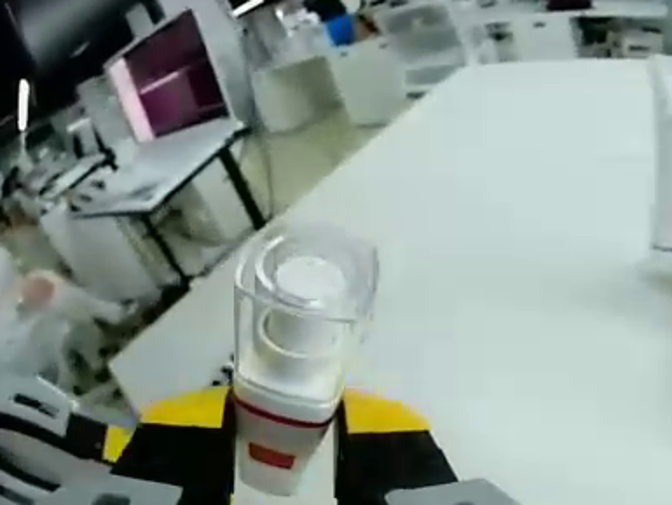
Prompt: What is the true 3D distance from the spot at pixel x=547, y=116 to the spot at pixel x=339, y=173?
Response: approx 0.398 metres

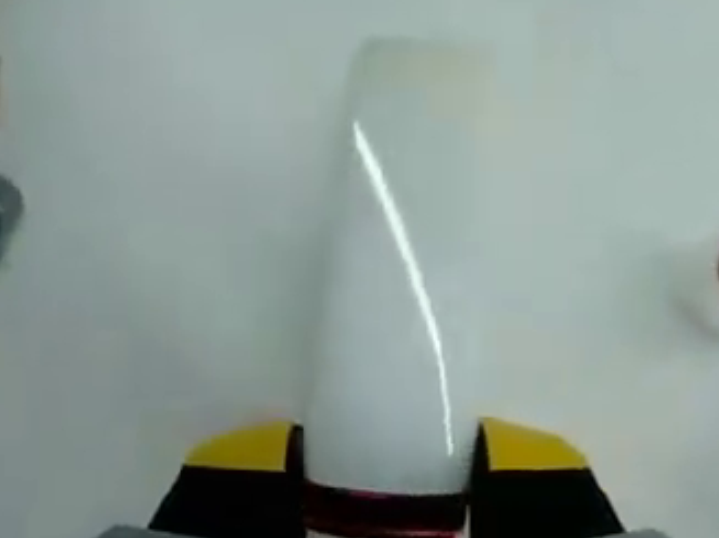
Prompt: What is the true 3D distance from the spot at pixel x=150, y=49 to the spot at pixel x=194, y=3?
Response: approx 0.032 metres

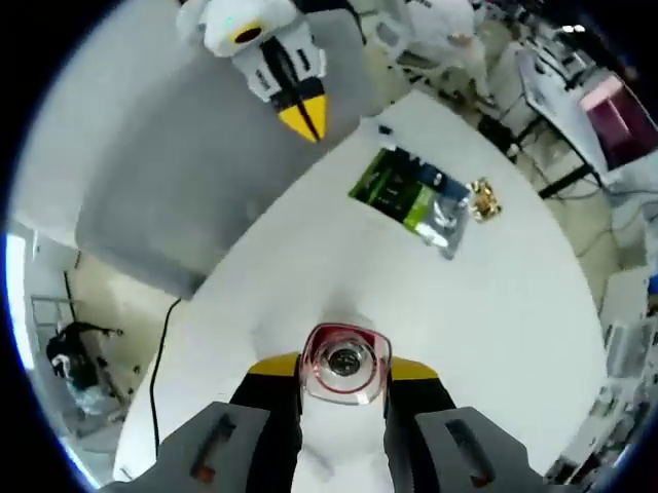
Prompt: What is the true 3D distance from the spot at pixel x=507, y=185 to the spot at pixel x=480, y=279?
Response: approx 0.190 metres

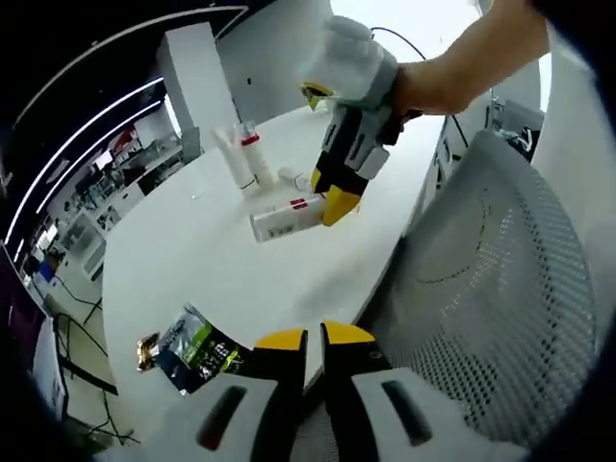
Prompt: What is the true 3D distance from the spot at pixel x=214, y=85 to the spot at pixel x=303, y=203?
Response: approx 3.238 metres

